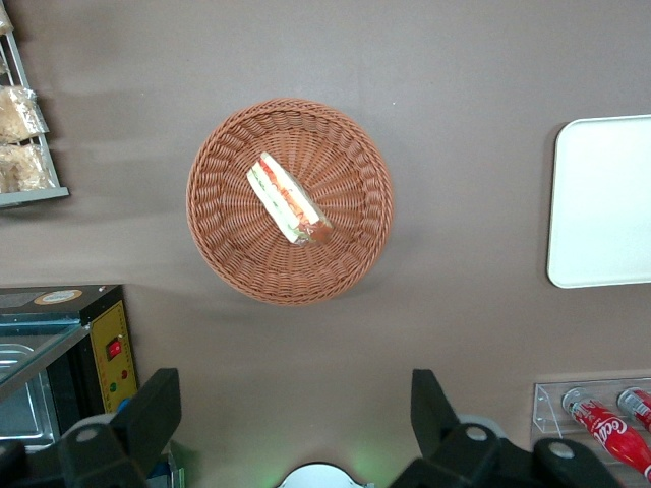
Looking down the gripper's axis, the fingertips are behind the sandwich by 14.3 inches.
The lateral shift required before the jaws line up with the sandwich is 1.5 inches left.
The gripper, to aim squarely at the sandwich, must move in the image up.
